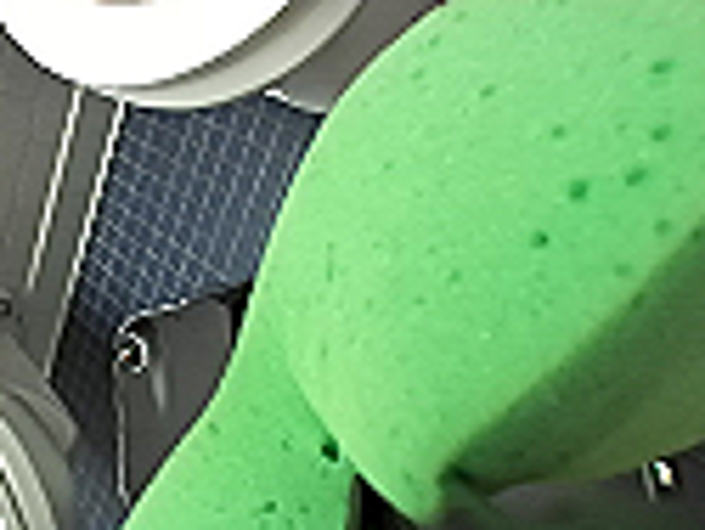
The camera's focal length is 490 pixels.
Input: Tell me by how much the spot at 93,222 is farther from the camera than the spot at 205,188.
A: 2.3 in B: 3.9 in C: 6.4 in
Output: C: 6.4 in
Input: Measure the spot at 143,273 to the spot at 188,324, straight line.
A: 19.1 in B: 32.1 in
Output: A: 19.1 in
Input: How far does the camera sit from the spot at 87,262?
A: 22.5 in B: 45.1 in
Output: B: 45.1 in
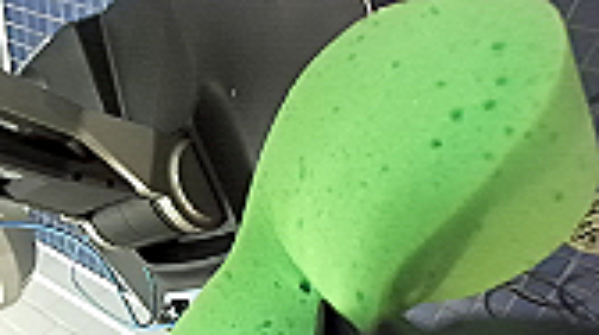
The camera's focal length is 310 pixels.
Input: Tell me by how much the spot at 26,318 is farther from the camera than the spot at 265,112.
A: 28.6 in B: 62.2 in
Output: A: 28.6 in
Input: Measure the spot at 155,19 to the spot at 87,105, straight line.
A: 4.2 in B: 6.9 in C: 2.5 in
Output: B: 6.9 in
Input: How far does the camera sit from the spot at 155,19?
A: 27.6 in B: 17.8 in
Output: B: 17.8 in
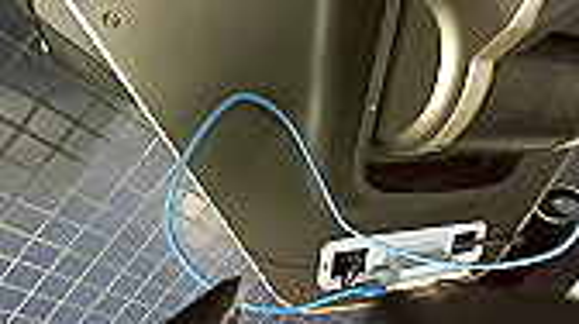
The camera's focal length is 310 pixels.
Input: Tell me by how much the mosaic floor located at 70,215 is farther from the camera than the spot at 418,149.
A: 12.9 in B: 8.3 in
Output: A: 12.9 in
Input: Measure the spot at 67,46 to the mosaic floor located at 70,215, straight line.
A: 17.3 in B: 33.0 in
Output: A: 17.3 in
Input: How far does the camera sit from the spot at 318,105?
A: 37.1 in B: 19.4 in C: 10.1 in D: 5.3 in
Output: C: 10.1 in
